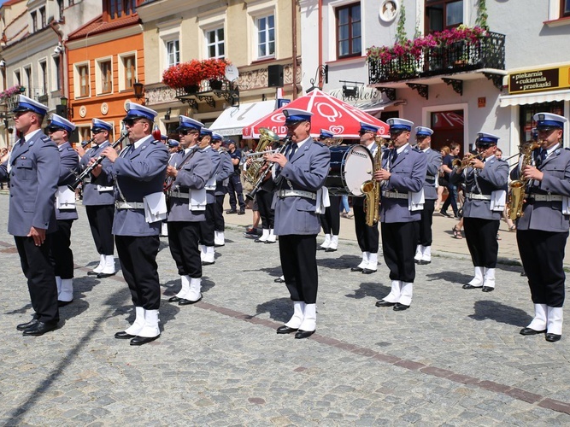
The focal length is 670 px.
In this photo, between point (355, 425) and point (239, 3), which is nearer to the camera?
point (355, 425)

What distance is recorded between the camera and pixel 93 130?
8582 mm

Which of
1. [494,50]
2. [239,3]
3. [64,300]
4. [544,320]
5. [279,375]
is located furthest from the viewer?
[239,3]

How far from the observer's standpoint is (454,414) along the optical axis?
4.21 meters

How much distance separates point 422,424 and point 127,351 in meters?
2.56

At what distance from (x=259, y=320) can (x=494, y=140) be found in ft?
11.6

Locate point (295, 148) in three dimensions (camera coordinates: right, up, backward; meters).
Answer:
(0.09, 0.59, -6.04)

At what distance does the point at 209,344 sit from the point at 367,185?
2.45 m

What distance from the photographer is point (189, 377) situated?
485 centimetres

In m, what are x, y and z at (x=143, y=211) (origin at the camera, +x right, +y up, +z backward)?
(-1.22, 0.02, -5.75)

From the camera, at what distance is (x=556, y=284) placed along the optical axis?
5880mm

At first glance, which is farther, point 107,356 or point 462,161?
point 462,161

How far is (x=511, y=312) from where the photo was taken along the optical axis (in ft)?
22.5

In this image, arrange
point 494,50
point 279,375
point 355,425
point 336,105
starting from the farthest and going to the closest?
point 494,50, point 336,105, point 279,375, point 355,425

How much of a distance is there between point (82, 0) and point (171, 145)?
24.6 m

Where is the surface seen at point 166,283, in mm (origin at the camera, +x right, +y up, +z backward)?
(-1503, -881, -8415)

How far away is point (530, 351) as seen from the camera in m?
5.50

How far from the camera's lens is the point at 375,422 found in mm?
4099

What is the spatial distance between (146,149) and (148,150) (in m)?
0.02

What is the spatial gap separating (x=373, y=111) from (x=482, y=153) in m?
11.0

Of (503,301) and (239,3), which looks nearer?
(503,301)

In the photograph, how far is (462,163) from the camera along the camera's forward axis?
787 centimetres

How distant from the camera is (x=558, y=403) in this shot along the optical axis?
14.4ft
